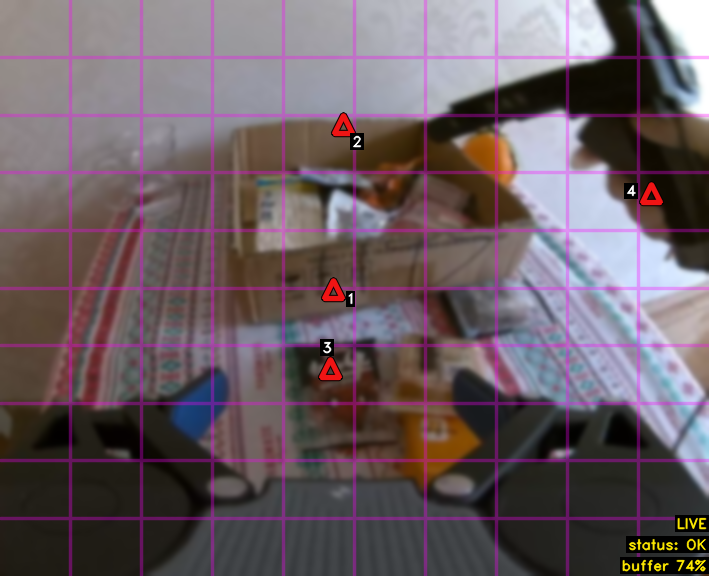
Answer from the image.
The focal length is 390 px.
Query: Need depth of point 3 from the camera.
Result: Roughly 0.252 metres from the viewpoint.
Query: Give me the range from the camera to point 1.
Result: It's 0.287 metres away.
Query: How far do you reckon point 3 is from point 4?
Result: ~0.229 metres
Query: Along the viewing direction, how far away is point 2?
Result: Approximately 0.450 metres.
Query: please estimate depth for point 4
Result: 0.164 metres from the camera.
